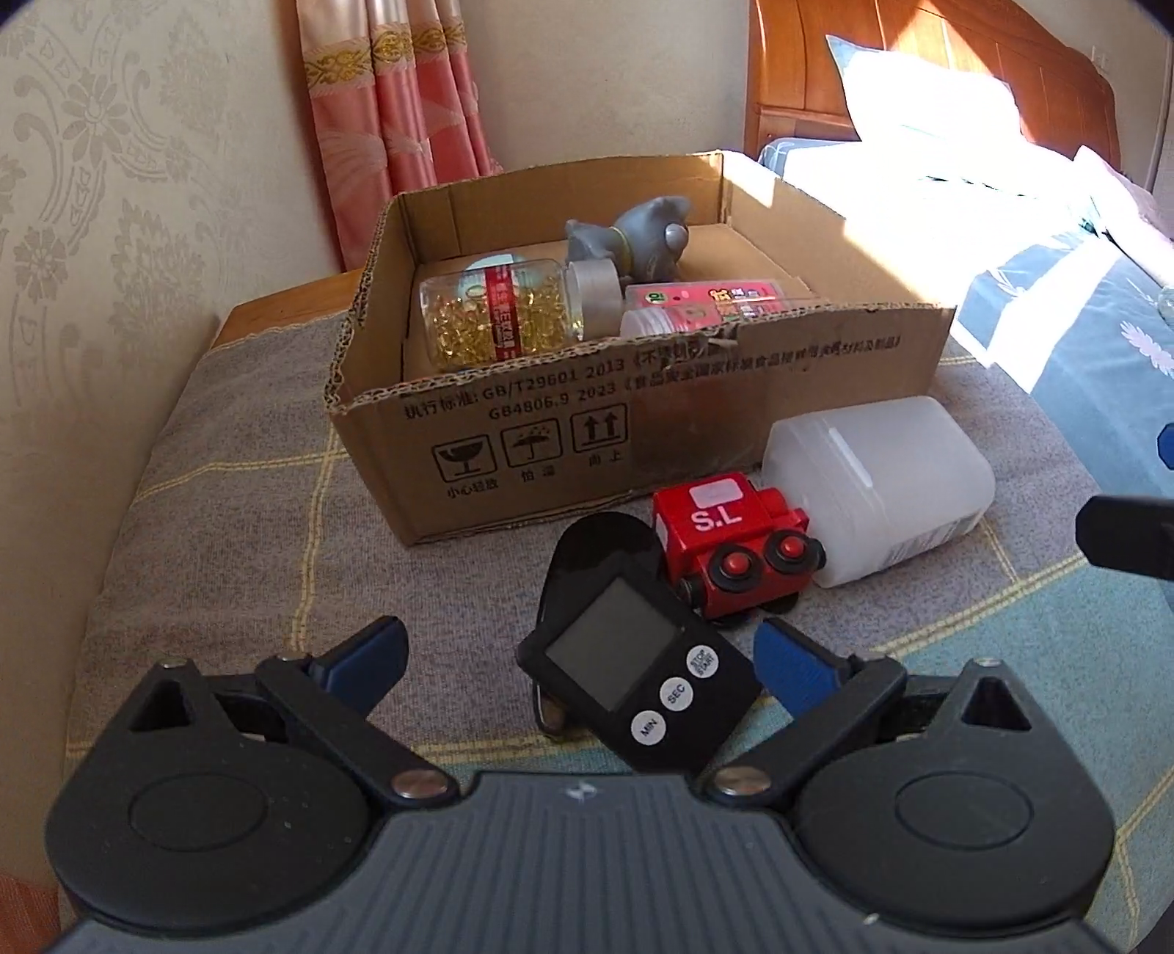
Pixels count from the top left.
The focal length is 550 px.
Suppose I flip the picture like a mirror. Where does the black timer land relative to the white plastic bottle at (890, 478): right or left?
Right.
When shrinking the frame from the right edge only, which survives the crop longest, the white plastic bottle at (890, 478) or the black timer?
The black timer.
In pixel coordinates where y counts downward from the top row, which of the black timer or the white plastic bottle at (890, 478) has the larger y value?
The black timer.
